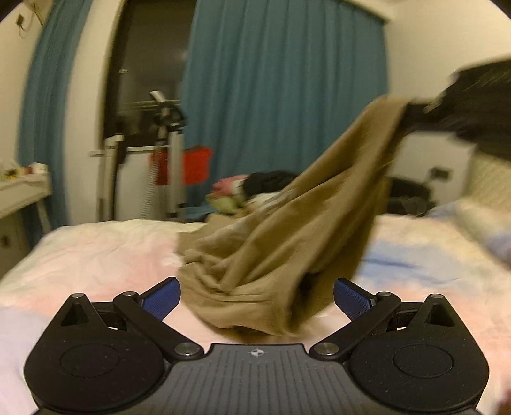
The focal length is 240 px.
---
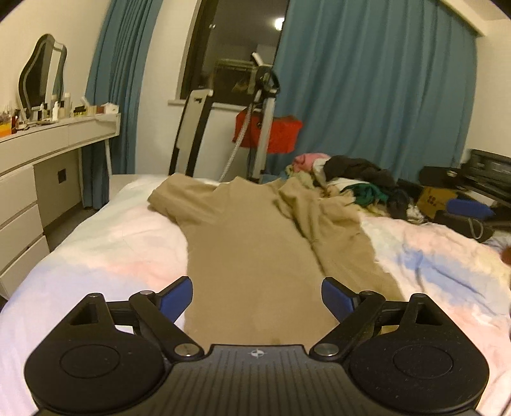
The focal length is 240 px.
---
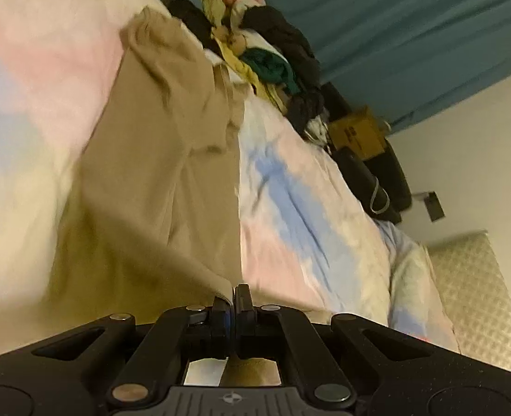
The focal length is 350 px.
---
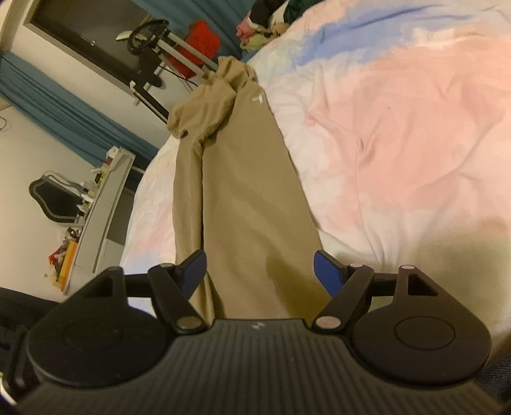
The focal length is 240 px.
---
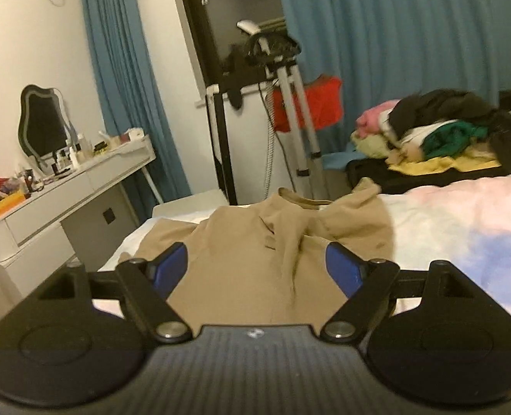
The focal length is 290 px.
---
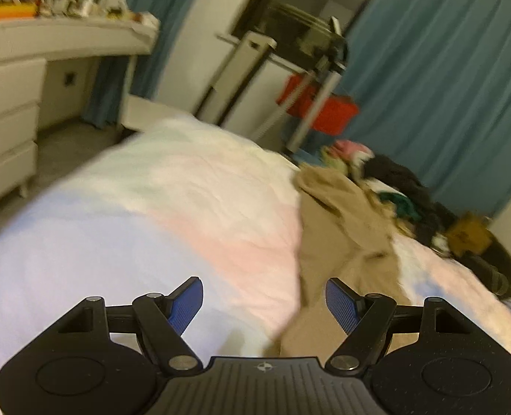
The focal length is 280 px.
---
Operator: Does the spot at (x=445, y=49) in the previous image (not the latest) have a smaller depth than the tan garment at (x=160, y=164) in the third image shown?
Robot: No.
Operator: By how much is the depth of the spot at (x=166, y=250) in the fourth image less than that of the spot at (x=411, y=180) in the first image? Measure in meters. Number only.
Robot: 1.14
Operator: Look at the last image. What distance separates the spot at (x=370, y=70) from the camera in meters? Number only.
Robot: 1.33
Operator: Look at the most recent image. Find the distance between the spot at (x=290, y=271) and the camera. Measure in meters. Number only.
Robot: 0.37
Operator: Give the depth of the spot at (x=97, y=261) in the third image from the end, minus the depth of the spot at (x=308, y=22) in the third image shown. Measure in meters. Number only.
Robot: -0.51
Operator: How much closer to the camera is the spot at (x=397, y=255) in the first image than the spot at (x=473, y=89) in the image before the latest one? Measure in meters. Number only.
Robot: 0.56
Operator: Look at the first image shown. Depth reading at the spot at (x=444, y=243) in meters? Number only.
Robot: 0.58
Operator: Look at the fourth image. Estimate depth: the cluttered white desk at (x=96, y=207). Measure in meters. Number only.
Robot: 1.22
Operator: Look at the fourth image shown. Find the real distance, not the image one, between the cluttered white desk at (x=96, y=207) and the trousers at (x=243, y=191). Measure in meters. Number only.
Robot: 1.36
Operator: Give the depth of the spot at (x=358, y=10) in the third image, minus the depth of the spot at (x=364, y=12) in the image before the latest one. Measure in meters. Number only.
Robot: 0.42
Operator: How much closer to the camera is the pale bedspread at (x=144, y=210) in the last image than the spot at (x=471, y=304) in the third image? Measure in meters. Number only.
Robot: 1.02
